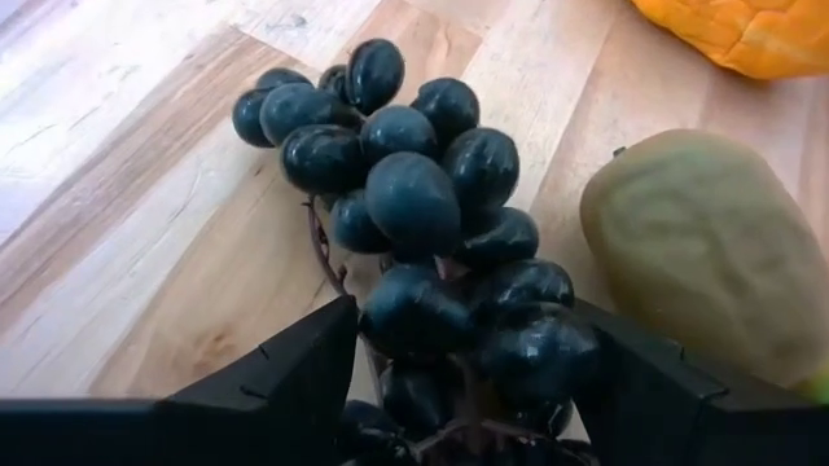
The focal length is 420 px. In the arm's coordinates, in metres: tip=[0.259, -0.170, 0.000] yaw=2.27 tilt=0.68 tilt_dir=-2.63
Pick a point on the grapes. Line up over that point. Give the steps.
Grapes: at (415, 194)
Going straight down, the gripper lands at: (456, 309)
Offset right in the picture ≈ -0.015 m
Offset up in the picture ≈ 0.019 m
Picture right, in the arm's axes = (cos(yaw), sin(yaw)) = (cos(2.27), sin(2.27)) = (-0.644, 0.765)
Picture up, in the arm's axes = (-sin(yaw), cos(yaw)) = (-0.765, -0.644)
Move = offset right × picture right + offset up × picture up = -0.015 × (-0.644, 0.765) + 0.019 × (-0.765, -0.644) = (-0.005, -0.024) m
Target = tip + move = (0.259, -0.170) + (-0.005, -0.024) = (0.254, -0.194) m
Length of the move = √((-0.005)² + (-0.024)²) = 0.025 m
Lined up before the move (within 0.02 m)? 0.025 ≥ 0.02, so no
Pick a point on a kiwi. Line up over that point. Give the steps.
Kiwi: at (700, 254)
Going straight down, the gripper lands at: (456, 309)
Offset right in the picture ≈ 0.052 m
Offset up in the picture ≈ 0.009 m
Picture right, in the arm's axes = (cos(yaw), sin(yaw)) = (cos(2.27), sin(2.27)) = (-0.644, 0.765)
Picture up, in the arm's axes = (-sin(yaw), cos(yaw)) = (-0.765, -0.644)
Move = offset right × picture right + offset up × picture up = 0.052 × (-0.644, 0.765) + 0.009 × (-0.765, -0.644) = (-0.040, 0.034) m
Target = tip + move = (0.259, -0.170) + (-0.040, 0.034) = (0.219, -0.136) m
Length of the move = √((-0.040)² + 0.034²) = 0.052 m
Lined up before the move (within 0.02 m)? 0.052 ≥ 0.02, so no
